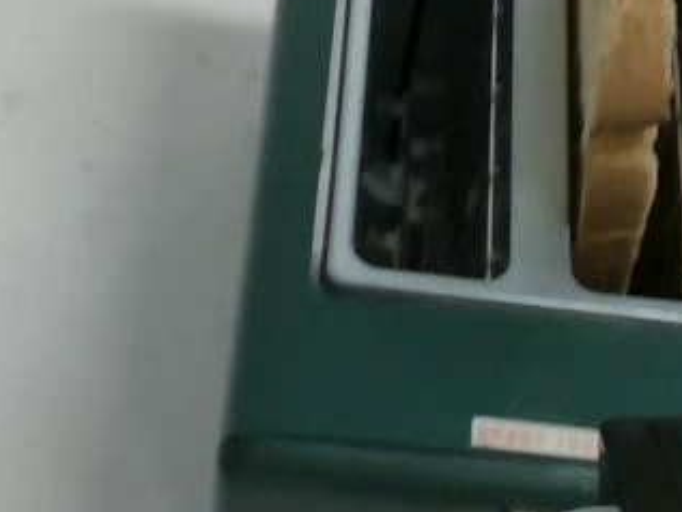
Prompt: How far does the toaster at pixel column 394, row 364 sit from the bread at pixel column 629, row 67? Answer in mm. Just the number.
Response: 76

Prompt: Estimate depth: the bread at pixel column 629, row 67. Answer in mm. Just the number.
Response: 259

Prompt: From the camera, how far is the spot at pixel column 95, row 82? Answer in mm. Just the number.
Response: 489

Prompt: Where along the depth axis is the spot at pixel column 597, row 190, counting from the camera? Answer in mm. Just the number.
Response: 278

